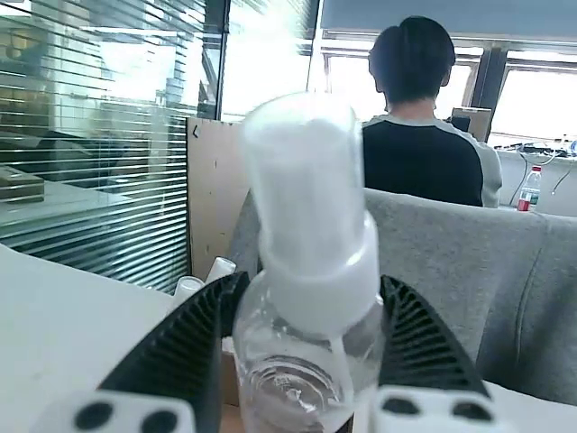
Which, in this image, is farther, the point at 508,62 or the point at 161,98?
the point at 508,62

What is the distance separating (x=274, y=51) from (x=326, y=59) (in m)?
0.60

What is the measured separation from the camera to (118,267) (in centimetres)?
122.4

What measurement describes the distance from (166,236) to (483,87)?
74.48 inches

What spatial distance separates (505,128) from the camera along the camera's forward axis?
227.7cm

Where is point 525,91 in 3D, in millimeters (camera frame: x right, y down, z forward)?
(1248, -684, 2229)

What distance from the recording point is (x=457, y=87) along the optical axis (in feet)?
7.56

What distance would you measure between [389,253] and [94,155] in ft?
3.12

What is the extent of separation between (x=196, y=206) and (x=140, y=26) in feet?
1.90

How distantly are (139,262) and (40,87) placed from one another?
1.852ft

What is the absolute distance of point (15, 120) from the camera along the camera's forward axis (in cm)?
94.6

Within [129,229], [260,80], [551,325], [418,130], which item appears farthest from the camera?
[260,80]

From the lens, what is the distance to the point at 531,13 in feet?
6.95

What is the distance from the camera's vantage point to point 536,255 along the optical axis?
0.49m

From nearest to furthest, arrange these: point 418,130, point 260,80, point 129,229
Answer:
point 418,130 < point 129,229 < point 260,80

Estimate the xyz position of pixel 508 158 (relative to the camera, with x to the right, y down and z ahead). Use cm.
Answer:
(110.5, -30.6, 213.5)

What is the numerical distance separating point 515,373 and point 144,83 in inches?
48.95

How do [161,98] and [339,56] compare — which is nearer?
[161,98]

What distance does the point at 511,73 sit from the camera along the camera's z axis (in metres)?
2.23

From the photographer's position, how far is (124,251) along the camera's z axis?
124.1 centimetres

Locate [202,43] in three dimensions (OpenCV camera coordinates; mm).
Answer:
(-351, -644, 1518)

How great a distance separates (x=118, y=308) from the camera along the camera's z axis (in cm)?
57.0

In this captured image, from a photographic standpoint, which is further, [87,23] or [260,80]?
[260,80]
